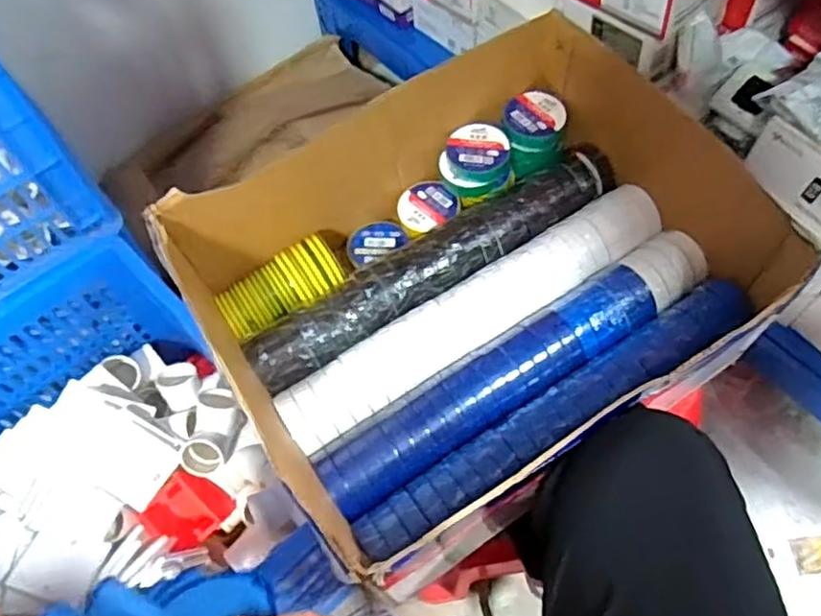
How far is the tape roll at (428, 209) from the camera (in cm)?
73.8
